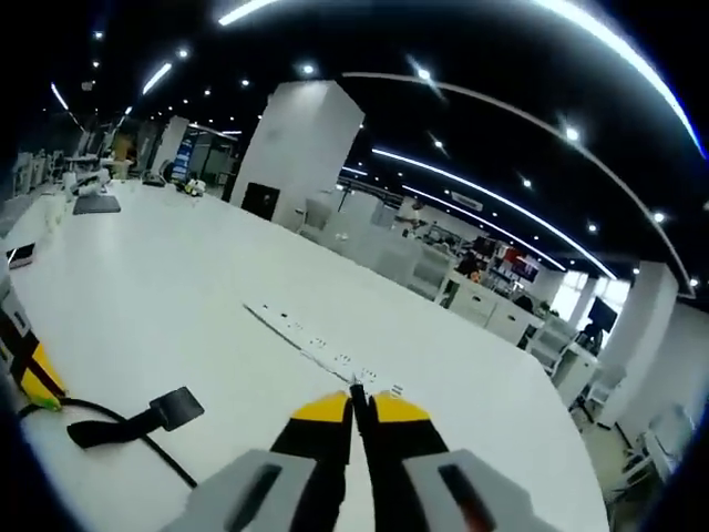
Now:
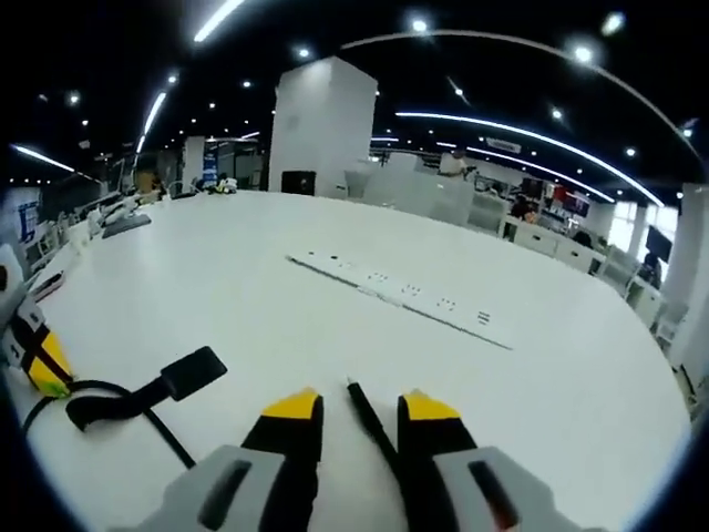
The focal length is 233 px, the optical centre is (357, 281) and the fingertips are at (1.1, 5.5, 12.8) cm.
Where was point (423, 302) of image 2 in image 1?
[350, 371]
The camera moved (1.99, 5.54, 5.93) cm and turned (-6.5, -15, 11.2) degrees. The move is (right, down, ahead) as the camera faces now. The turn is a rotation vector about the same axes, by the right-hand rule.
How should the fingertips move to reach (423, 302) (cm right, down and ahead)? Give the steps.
Same point in image 1: (350, 371)
Lens distortion: too large to triangulate
Estimated depth ~ 24.1 cm
Right of the camera ~ 7.1 cm
Down from the camera ~ 2.1 cm
From the fingertips = (right, down, depth) - fingertips = (7.1, 2.1, 24.1) - (1.1, 5.5, 12.8) = (6.0, -3.4, 11.3) cm
If I closed now, would that point be between the fingertips? no
